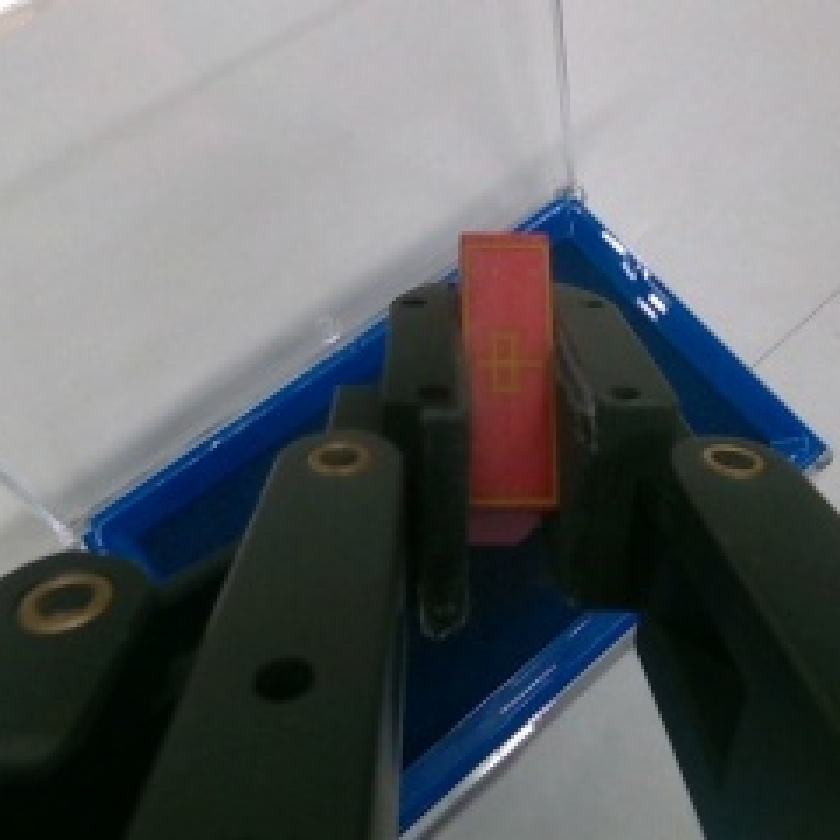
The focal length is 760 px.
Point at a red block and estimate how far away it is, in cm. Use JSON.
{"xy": [505, 257], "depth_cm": 10.4}
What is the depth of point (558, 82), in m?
0.21
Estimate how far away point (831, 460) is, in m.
0.18
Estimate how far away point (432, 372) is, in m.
0.09
